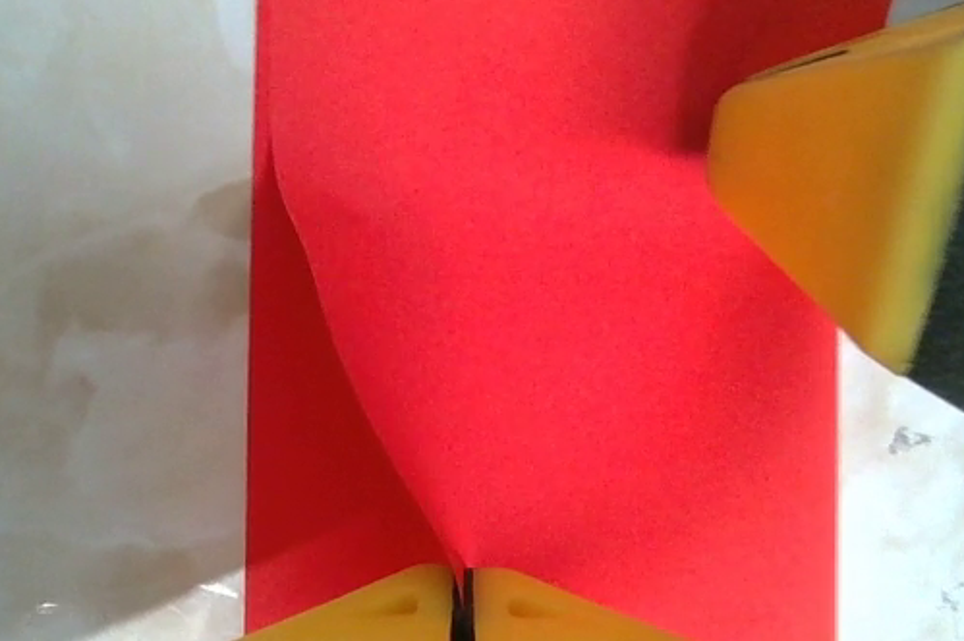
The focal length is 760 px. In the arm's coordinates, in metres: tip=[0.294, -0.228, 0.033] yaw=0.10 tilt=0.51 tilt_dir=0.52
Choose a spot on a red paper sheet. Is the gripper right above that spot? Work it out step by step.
Red paper sheet: at (530, 363)
Where the gripper would land: (405, 532)
Offset right in the picture ~ 0.020 m
Offset up in the picture ~ 0.023 m
Picture right, in the arm's axes = (cos(yaw), sin(yaw)) = (cos(0.10), sin(0.10)) = (0.995, 0.100)
Picture up, in the arm's axes = (-sin(yaw), cos(yaw)) = (-0.100, 0.995)
Move = offset right * picture right + offset up * picture up = 0.020 * (0.995, 0.100) + 0.023 * (-0.100, 0.995) = (0.018, 0.025) m
Target = tip + move = (0.294, -0.228) + (0.018, 0.025) = (0.312, -0.203) m
Length of the move = sqrt(0.018**2 + 0.025**2) = 0.031 m
Lined up (within 0.02 m)? 0.031 >= 0.02, so no
